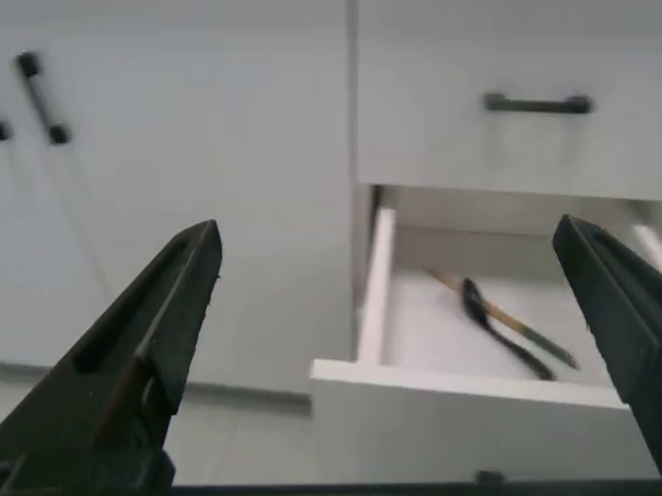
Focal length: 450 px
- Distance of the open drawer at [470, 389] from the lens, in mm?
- Around 301 mm.
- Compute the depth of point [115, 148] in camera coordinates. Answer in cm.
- Depth: 57.0 cm.
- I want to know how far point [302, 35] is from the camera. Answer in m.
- Estimated at 0.458 m.
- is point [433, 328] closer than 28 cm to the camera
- no
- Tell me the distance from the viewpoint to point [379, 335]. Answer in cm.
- It's roughly 39.6 cm from the lens.
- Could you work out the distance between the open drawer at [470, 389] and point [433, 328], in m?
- Close to 0.295 m.
